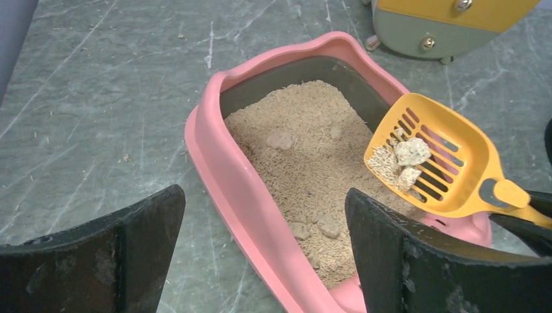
Question: If the camera rolled a full turn around its lens axis, which side of the image would the orange slotted scoop at x=463, y=173 be on, left or right?
Answer: right

Question: Should someone who says the orange slotted scoop at x=463, y=173 appears left of the gripper in the wrist camera view be corrected?
Answer: yes

